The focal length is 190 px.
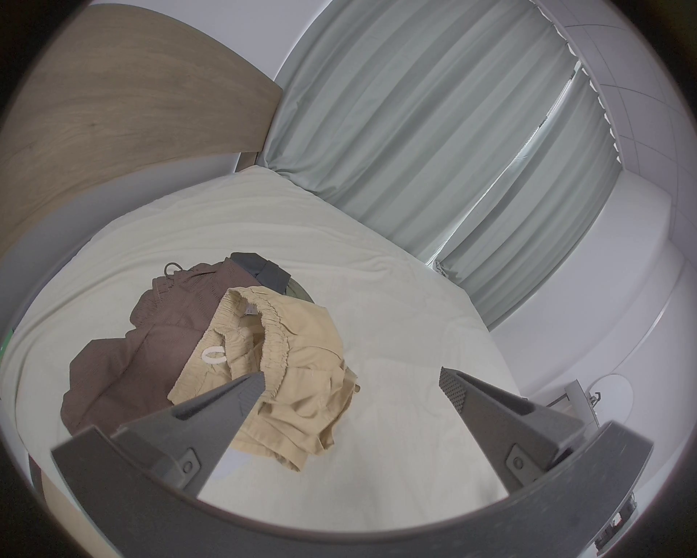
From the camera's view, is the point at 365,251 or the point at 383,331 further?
the point at 365,251

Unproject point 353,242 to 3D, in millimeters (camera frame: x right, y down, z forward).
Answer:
(23, -175, 894)

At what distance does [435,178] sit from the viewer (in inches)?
41.56

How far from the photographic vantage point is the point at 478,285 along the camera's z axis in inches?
62.34

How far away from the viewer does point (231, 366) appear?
20.1 centimetres

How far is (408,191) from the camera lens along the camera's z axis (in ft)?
3.689

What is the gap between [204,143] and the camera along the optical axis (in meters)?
0.482

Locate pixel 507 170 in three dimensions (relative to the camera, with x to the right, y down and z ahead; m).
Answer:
(1.128, -0.766, 0.960)

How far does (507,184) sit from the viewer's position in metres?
1.002

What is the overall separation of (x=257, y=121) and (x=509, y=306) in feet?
8.651

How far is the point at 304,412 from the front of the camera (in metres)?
0.211

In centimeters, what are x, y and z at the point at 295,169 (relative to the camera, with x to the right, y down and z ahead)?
(-32.7, -67.9, 104.2)

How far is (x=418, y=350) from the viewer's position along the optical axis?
1.855 feet

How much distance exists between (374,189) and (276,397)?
1.214 m

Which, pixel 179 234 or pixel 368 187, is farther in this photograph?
pixel 368 187

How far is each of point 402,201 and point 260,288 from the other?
1141 millimetres

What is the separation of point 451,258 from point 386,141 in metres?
1.012

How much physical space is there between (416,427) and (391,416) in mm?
82

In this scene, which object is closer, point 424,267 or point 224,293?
point 224,293

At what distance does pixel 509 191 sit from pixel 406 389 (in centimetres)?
151.1

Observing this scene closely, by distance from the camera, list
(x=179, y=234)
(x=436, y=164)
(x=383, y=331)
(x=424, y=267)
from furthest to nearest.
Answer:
(x=424, y=267), (x=436, y=164), (x=383, y=331), (x=179, y=234)

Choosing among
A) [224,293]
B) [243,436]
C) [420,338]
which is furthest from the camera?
[420,338]

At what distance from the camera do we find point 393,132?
3.058 ft
